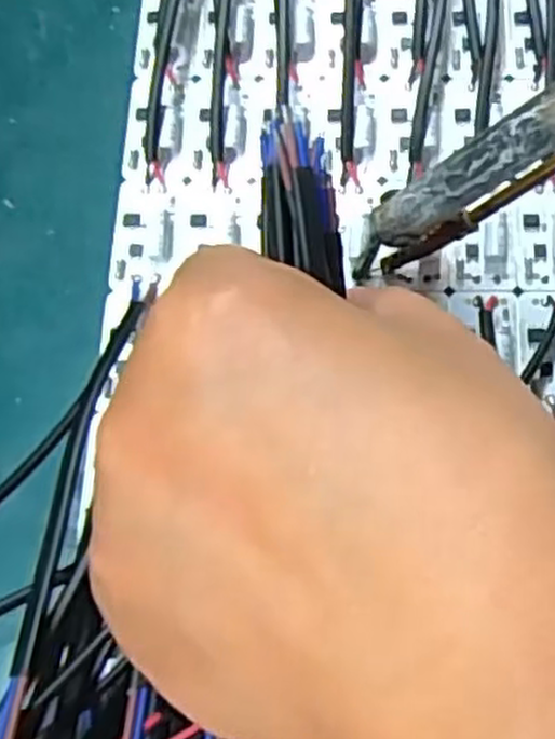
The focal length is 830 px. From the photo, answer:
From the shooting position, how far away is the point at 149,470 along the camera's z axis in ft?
0.478

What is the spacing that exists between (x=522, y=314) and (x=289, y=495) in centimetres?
12.2

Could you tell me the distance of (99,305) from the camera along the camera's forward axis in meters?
0.251

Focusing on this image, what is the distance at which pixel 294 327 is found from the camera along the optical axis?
139 millimetres

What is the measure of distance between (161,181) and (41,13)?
0.246 ft

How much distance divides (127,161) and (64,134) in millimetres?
22

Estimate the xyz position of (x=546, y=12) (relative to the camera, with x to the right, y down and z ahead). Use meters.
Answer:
(0.086, -0.115, 0.246)

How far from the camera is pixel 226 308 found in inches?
5.53

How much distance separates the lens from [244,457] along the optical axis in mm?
137

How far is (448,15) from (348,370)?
167 mm

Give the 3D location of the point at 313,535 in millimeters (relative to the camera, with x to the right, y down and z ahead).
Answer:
(6, 25, 132)

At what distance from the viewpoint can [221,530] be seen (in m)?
0.139

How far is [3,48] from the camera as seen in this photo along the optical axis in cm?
27.3

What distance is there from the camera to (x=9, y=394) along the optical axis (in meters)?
0.249

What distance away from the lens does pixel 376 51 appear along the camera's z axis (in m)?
0.250

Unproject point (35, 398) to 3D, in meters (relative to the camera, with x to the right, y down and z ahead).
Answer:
(-0.065, 0.007, 0.247)

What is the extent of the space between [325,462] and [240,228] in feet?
0.434

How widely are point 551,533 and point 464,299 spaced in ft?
0.391
